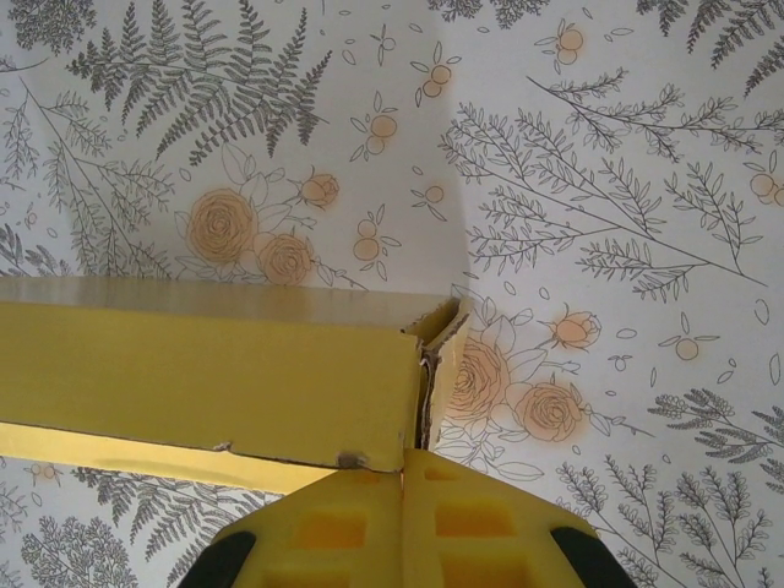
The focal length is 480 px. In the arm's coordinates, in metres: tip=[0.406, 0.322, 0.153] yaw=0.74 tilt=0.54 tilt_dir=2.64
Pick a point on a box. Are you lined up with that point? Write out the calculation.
Box: pixel (249, 386)
Spot straight below the gripper: (453, 388)
Offset right in the picture ≈ -0.026 m
Offset up in the picture ≈ 0.019 m
Picture right, in the arm's axes = (cos(yaw), sin(yaw)) = (cos(0.74), sin(0.74)) = (0.738, 0.674)
Picture up, in the arm's axes = (-sin(yaw), cos(yaw)) = (-0.674, 0.738)
Move = offset right × picture right + offset up × picture up = -0.026 × (0.738, 0.674) + 0.019 × (-0.674, 0.738) = (-0.032, -0.004) m
Goal = tip + move = (0.406, 0.322) + (-0.032, -0.004) = (0.374, 0.318) m
Distance to move = √((-0.032)² + (-0.004)²) = 0.032 m
Lined up (within 0.02 m)? 0.032 ≥ 0.02, so no
